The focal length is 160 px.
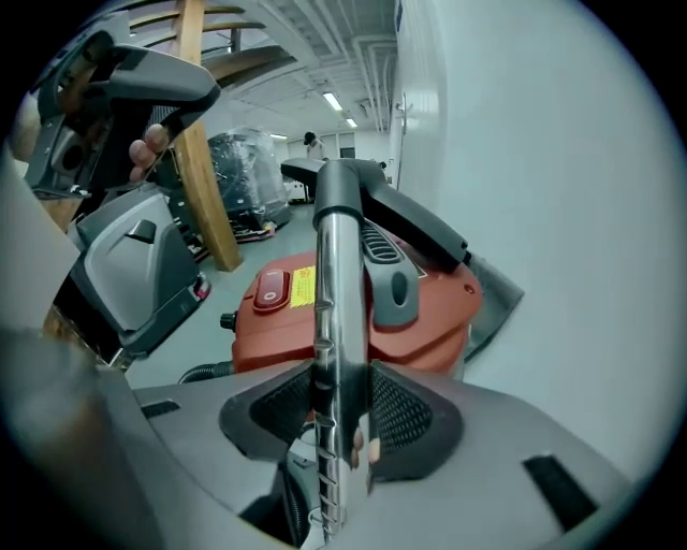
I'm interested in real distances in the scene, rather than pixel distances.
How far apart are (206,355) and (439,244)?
2.806 ft

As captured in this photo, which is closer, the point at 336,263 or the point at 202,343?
the point at 336,263

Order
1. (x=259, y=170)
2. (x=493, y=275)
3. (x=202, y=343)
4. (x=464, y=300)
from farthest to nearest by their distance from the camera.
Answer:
1. (x=259, y=170)
2. (x=202, y=343)
3. (x=493, y=275)
4. (x=464, y=300)

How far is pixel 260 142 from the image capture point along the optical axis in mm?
1177

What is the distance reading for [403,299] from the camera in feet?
0.343

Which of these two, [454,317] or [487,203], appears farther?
[487,203]

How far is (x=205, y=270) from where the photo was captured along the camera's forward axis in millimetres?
1117

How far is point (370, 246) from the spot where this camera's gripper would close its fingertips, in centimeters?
8.2

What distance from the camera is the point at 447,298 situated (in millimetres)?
119

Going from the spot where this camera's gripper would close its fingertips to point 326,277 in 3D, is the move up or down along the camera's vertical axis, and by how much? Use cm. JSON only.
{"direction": "up", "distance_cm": 5.3}

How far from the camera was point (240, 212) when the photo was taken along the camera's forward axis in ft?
4.488

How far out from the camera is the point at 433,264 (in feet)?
0.463

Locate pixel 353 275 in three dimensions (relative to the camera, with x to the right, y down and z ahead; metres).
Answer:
(0.006, -0.001, 0.100)

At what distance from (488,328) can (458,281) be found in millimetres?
146

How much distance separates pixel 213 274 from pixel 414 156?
1595mm

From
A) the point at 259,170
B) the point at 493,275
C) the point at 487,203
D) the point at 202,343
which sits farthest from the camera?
the point at 259,170

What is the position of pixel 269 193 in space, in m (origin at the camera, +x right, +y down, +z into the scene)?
(-0.775, -0.874, 1.497)

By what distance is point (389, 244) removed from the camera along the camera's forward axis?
13.0 cm

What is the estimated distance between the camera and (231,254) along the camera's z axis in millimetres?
1021

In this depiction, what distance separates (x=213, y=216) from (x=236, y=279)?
1.453 ft

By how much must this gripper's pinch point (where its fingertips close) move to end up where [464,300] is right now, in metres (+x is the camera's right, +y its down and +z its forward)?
(0.109, -0.033, 0.011)

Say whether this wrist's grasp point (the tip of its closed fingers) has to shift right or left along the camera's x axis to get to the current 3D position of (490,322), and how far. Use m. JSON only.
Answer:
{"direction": "right", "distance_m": 0.223}

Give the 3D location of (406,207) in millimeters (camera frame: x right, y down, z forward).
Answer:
(52, -58, 123)

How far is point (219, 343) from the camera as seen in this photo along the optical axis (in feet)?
1.890

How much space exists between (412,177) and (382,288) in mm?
1009

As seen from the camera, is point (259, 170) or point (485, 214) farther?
point (259, 170)

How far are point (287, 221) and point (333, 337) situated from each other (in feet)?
6.969
